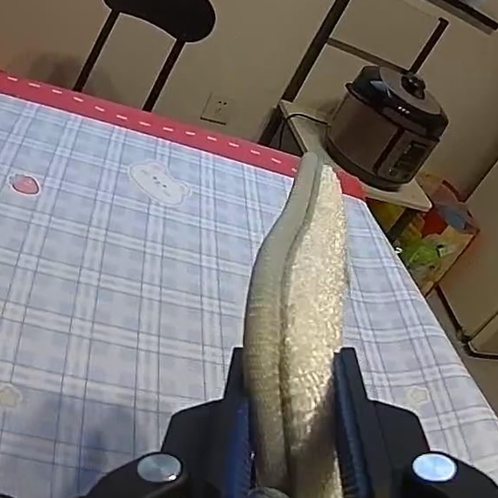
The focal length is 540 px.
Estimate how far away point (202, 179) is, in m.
0.57
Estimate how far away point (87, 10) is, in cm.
122.0
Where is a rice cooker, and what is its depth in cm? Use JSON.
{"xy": [386, 125], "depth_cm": 129.7}
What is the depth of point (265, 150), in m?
0.68
